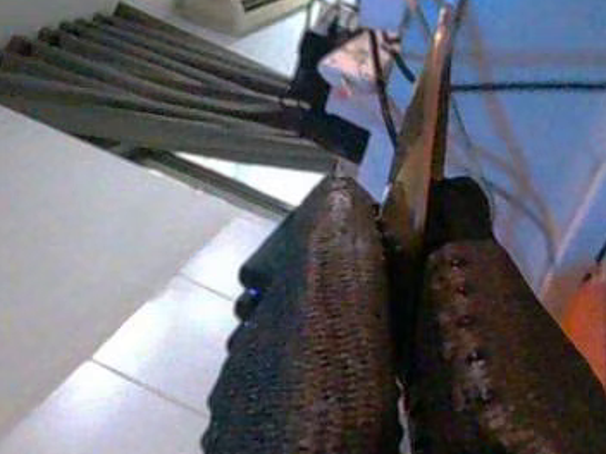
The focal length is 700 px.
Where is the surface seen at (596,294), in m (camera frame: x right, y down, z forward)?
(0.224, 0.052, 0.520)

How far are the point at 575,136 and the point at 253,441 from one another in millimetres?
570

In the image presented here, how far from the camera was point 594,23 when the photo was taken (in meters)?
0.52

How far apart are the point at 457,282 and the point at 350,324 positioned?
0.045 ft

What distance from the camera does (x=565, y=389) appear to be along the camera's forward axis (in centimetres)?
6.2

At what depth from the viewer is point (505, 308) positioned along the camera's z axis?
7.0cm

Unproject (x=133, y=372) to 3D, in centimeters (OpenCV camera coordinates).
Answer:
(-26.9, 22.9, 114.3)

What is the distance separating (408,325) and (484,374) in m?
0.02

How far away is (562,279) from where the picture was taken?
615 mm

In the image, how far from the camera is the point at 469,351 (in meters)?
0.07

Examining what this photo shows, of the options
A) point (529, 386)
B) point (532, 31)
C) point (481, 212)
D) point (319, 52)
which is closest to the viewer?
point (529, 386)

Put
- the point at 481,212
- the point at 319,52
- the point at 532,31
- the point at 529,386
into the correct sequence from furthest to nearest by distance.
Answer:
1. the point at 319,52
2. the point at 532,31
3. the point at 481,212
4. the point at 529,386

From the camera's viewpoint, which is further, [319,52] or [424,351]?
[319,52]

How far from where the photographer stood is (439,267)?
0.250ft

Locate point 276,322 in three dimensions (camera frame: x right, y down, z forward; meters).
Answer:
(-0.002, 0.009, 0.068)

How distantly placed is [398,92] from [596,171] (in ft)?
0.60

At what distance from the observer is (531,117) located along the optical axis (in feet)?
1.90

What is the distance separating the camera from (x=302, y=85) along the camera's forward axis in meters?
0.69

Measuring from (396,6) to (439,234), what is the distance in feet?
1.61

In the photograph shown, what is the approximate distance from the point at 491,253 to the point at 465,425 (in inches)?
0.83

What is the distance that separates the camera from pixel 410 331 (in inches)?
3.09

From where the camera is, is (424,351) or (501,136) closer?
(424,351)
